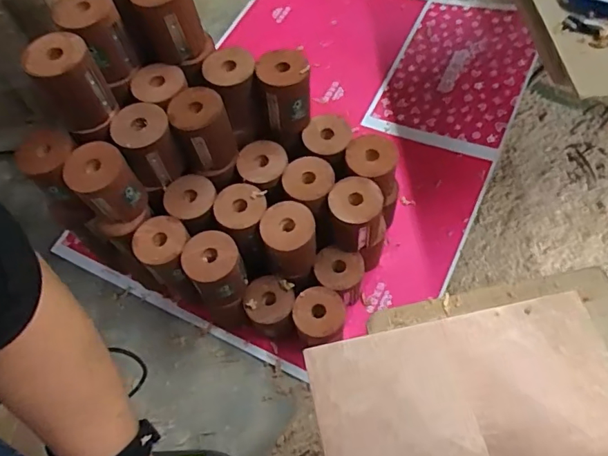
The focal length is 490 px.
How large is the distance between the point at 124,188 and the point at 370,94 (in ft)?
1.989

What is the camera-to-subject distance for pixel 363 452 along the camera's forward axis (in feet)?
1.388

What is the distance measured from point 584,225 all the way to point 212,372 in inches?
27.35

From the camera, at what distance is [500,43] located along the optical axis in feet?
3.395

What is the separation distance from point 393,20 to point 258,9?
1.154 feet

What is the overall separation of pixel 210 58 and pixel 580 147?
2.335 ft

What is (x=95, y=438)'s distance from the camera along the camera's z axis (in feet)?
1.141

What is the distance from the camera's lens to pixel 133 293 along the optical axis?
86.1 centimetres

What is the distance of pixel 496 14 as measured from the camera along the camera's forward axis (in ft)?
3.536

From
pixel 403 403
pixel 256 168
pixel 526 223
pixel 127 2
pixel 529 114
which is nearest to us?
pixel 403 403

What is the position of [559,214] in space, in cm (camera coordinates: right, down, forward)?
(45.8, -2.4, 87.0)

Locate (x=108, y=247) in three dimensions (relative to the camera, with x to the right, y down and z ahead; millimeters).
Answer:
(-313, 30, 779)

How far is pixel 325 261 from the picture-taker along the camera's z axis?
775 mm

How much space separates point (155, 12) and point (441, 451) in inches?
24.41

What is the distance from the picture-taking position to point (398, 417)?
0.436m

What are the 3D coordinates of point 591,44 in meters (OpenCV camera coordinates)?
(0.361, -0.230, 0.610)

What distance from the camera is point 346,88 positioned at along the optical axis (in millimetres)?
1064

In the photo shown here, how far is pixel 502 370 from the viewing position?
0.452m

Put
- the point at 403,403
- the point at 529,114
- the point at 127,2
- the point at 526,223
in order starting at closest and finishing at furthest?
1. the point at 403,403
2. the point at 127,2
3. the point at 526,223
4. the point at 529,114

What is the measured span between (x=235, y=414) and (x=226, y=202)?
1.106 feet

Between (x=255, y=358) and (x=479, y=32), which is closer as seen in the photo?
(x=255, y=358)

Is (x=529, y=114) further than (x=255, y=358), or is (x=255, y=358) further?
(x=529, y=114)

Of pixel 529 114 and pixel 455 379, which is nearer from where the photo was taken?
pixel 455 379
